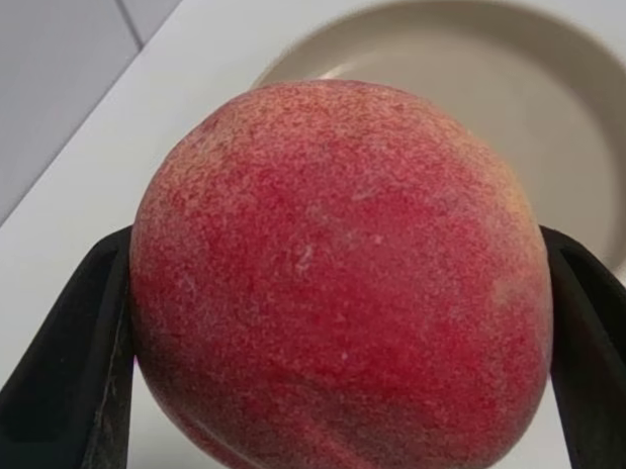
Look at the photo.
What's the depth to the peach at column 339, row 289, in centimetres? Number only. 9.2
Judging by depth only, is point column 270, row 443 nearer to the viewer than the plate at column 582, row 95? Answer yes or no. Yes.
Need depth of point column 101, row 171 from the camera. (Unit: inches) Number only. 15.8
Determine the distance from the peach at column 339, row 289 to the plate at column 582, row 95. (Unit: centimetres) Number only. 32.5
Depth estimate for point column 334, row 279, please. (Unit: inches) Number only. 3.6
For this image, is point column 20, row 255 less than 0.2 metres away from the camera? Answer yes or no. No.
